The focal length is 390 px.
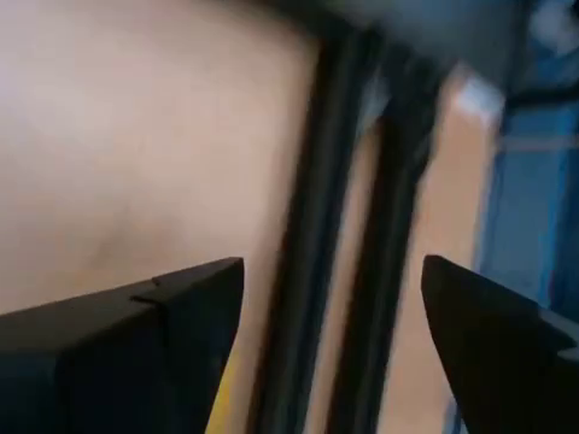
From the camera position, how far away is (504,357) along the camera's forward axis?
6.6cm

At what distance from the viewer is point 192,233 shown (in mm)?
162

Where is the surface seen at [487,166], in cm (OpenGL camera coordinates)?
(15.3, 3.9, -30.0)

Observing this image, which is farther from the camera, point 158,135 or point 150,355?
point 158,135

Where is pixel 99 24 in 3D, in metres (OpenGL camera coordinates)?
(-0.067, 0.067, -0.135)

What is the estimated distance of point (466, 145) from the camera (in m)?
0.276

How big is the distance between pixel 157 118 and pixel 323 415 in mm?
169

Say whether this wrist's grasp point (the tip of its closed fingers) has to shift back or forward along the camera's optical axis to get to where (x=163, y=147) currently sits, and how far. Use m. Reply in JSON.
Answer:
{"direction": "forward", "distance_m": 0.043}

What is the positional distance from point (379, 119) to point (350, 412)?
0.155m

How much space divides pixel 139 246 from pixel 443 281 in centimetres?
11.1

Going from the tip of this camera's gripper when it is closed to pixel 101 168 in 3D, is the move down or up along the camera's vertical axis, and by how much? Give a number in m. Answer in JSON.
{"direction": "up", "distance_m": 0.036}

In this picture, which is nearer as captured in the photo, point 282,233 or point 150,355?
point 150,355

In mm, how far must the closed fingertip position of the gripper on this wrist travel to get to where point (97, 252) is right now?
86

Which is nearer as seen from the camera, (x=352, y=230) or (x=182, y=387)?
(x=182, y=387)

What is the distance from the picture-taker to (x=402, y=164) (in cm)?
21.1

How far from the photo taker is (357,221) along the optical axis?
0.209 meters

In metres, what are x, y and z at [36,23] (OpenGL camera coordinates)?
(-0.082, 0.062, -0.124)

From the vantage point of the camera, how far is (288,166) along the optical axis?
0.620ft

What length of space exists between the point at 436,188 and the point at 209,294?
0.210 meters

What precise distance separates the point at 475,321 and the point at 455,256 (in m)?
0.225

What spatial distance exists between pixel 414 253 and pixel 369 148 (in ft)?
0.270

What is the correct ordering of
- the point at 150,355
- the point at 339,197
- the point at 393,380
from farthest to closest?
the point at 393,380 > the point at 339,197 > the point at 150,355

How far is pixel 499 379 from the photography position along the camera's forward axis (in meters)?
0.068

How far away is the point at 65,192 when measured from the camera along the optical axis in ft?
0.436

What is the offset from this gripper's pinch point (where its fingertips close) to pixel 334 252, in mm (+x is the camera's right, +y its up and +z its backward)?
(12, 1, -81)

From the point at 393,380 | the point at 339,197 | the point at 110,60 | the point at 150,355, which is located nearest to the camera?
the point at 150,355

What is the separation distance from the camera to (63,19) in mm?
128
